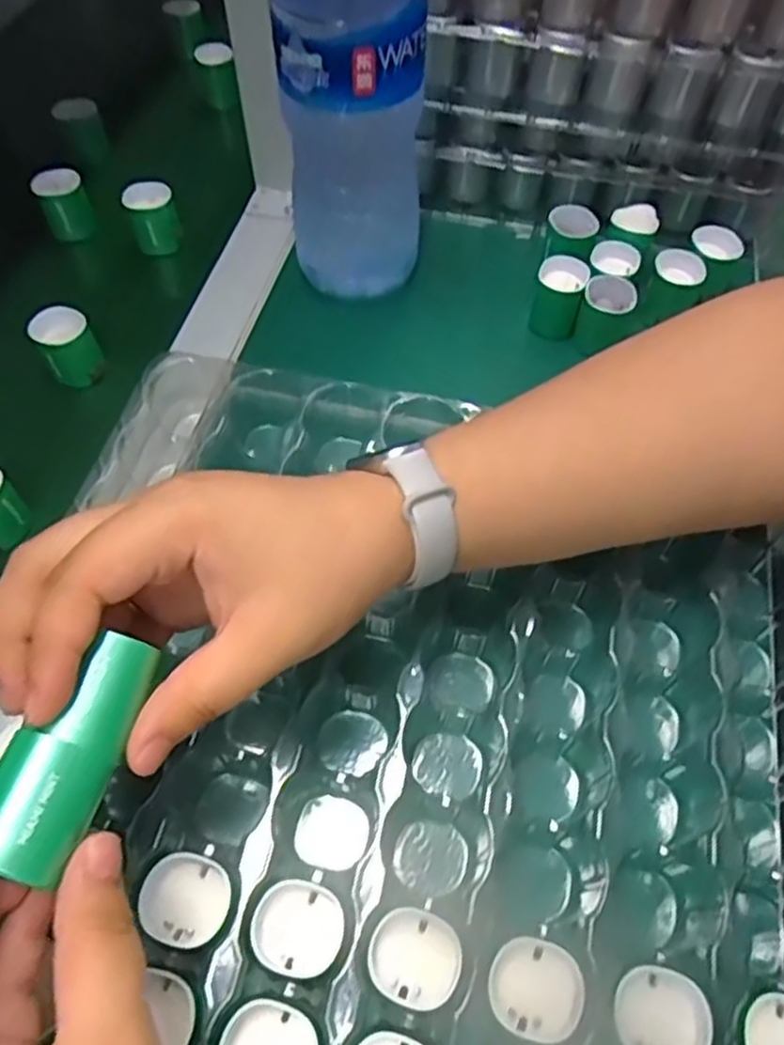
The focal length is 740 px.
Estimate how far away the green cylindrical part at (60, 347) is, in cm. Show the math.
Edge pixels: (43, 308), (94, 383)
Physical size ≈ 5.1 cm
Size in pixels = sqrt((94 - 43)^2 + (383 - 308)^2) = 91 px
Depth = focal length * physical size / size in pixels = 740 * 5.1 / 91 = 41.5 cm
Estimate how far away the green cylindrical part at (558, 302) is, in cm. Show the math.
Edge pixels: (569, 256), (543, 338)
Physical size ≈ 5.1 cm
Size in pixels = sqrt((569 - 543)^2 + (338 - 256)^2) = 86 px
Depth = focal length * physical size / size in pixels = 740 * 5.1 / 86 = 43.9 cm
